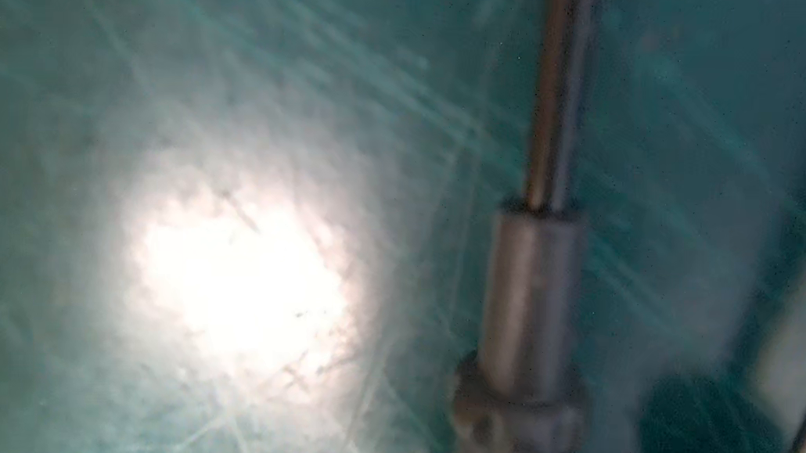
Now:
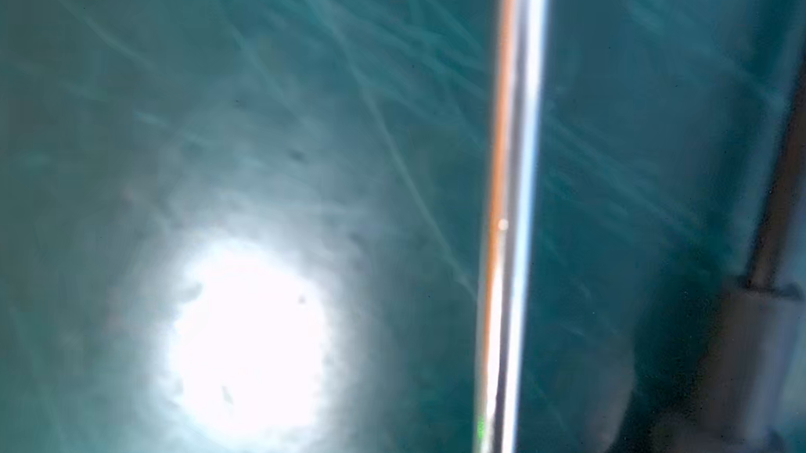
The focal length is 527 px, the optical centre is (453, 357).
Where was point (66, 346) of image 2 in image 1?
out of view
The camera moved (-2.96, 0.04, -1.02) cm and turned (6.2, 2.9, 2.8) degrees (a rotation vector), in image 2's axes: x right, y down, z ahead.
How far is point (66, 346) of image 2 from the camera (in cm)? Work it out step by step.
Same point in image 1: out of view, so can't triangulate
Estimated depth ≈ 7.2 cm
